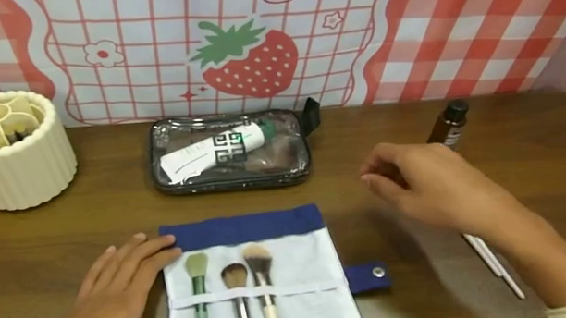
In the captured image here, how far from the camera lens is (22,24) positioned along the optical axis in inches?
18.41

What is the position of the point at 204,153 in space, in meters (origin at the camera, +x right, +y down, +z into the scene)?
(-0.102, -0.008, 0.571)

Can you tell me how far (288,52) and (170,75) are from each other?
16.0cm

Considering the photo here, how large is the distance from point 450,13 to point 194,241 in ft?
1.529

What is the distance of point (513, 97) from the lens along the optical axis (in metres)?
0.759

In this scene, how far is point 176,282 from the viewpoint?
467 mm

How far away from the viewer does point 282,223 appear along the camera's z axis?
0.531 metres

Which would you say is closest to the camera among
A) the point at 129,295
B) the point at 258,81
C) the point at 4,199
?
the point at 129,295

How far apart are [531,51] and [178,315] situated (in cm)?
62.9

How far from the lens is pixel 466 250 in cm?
53.3

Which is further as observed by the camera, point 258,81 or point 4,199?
point 258,81

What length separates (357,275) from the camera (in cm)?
48.9

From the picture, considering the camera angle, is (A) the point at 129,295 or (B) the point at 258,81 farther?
(B) the point at 258,81

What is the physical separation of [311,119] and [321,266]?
0.699 ft

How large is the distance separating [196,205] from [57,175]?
0.174 m

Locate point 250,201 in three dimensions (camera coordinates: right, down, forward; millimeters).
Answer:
(-41, 56, 549)

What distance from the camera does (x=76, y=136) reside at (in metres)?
0.620

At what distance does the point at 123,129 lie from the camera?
630 mm

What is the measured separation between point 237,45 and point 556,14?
43.9cm

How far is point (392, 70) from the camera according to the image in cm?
68.7

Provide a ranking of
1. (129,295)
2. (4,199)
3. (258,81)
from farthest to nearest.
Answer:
(258,81), (4,199), (129,295)

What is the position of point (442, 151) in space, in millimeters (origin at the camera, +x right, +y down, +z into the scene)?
(140, -8, 427)
